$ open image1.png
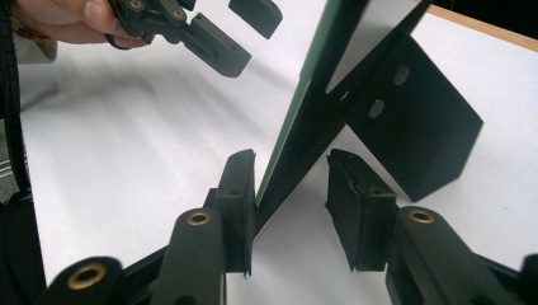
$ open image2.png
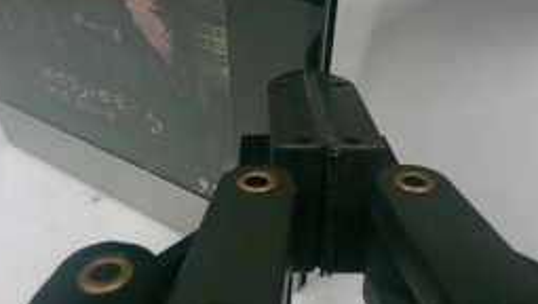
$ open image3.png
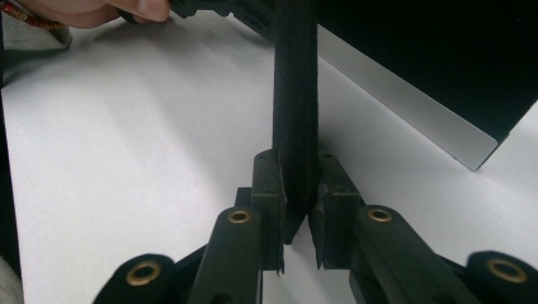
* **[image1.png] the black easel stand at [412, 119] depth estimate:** 156 mm
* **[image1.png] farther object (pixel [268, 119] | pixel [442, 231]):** pixel [268, 119]
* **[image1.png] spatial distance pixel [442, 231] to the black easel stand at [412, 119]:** 109 mm
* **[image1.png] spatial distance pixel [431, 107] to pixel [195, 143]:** 164 mm
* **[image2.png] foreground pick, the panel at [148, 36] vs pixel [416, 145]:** the panel at [148, 36]
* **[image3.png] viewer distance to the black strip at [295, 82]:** 79 mm
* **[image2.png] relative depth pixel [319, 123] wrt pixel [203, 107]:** -43 mm
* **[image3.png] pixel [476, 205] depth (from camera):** 117 mm
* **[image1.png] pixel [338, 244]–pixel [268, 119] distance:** 119 mm
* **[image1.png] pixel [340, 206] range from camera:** 86 mm
